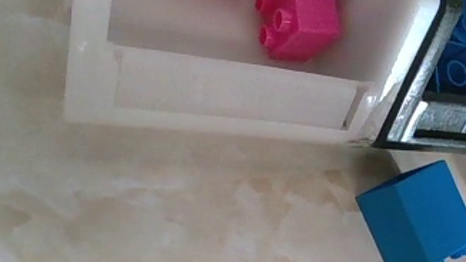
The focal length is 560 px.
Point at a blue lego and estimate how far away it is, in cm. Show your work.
Location: (420, 225)
Edge pixels: (377, 243), (464, 203)
Apparent size = √((464 − 377)² + (243 − 203)²) = 96 px
Physical size ≈ 4.3 cm
Distance = focal length × physical size / apparent size = 560 × 4.3 / 96 = 25.1 cm
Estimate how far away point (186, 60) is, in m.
0.190
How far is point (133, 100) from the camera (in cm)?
18.8
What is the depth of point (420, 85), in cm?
22.4
